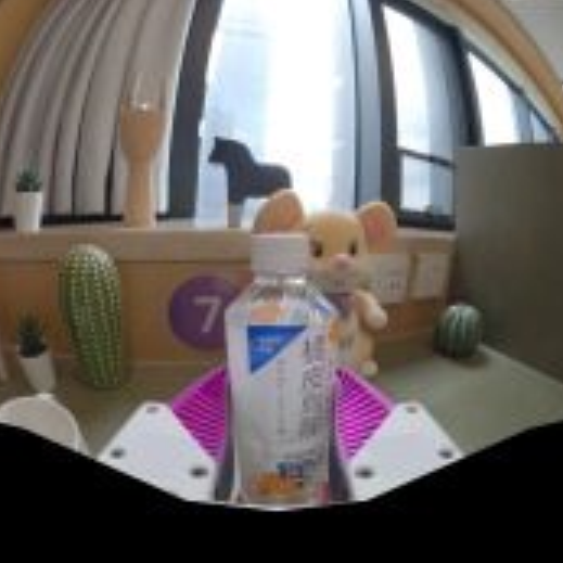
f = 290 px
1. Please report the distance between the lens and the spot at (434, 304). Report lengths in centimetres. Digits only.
53.8
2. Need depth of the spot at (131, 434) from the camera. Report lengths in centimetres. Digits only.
7.9
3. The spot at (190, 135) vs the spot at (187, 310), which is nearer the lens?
spot at (187, 310)
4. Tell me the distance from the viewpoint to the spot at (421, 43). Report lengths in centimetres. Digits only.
101.4
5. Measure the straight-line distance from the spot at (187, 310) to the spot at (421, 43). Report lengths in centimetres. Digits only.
176.3
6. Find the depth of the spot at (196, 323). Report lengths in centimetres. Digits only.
40.3
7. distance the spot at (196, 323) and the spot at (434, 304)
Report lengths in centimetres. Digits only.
46.4
